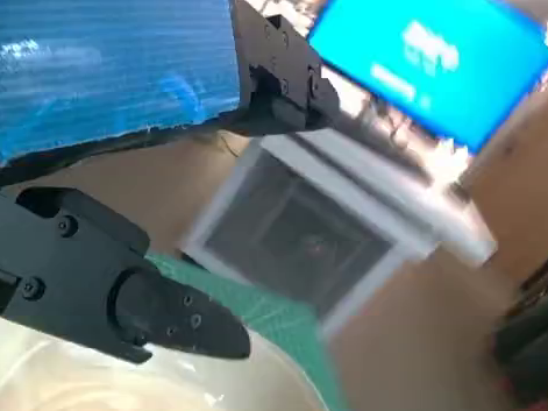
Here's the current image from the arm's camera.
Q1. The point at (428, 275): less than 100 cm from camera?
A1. No.

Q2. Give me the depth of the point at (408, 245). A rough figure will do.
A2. 118 cm.

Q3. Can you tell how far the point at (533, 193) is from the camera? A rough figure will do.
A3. 234 cm.

